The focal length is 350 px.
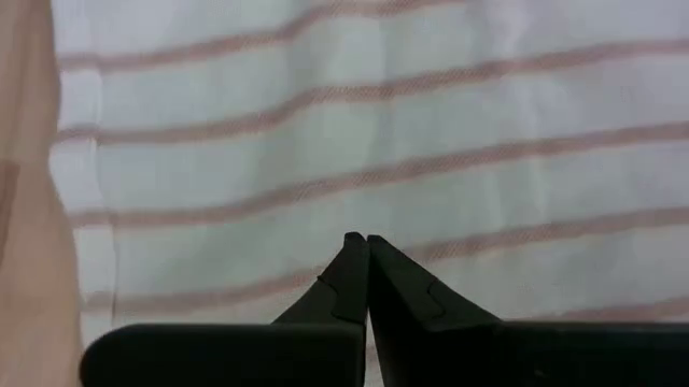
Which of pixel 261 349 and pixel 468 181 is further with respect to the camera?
pixel 468 181

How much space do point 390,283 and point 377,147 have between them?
0.230ft

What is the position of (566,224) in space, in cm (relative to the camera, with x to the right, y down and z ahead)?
(8.5, 1.2, 13.1)

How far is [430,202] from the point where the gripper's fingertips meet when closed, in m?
0.036

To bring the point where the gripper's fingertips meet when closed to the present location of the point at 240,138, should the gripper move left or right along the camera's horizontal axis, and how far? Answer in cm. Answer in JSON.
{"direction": "left", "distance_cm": 5.0}

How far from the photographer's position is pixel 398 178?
0.439 ft

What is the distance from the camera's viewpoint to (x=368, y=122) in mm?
135

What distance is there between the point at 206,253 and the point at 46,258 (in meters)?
0.063

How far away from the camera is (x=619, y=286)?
5.09 inches

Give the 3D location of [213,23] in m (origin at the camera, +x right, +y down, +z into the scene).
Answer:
(-0.051, -0.068, 0.139)

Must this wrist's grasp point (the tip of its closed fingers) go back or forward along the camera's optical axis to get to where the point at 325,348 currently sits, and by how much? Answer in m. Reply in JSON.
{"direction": "back", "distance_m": 0.073}

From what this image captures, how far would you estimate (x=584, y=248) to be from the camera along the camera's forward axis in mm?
130

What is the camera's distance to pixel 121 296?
0.133 meters

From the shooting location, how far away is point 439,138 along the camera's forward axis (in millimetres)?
134

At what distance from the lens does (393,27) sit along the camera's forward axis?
136 mm

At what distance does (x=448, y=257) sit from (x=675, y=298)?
0.281 feet

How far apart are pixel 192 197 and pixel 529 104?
0.443 ft

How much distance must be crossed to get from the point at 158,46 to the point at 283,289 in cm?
10.9

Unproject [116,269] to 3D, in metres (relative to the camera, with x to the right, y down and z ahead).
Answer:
(-0.087, 0.029, 0.134)

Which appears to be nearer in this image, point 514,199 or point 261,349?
point 261,349

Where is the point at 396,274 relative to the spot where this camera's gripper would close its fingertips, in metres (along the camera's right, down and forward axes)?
(0.002, 0.000, -0.031)

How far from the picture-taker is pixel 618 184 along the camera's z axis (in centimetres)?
13.2

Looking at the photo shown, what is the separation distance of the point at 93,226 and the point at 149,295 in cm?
3.5

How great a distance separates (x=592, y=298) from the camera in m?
0.129
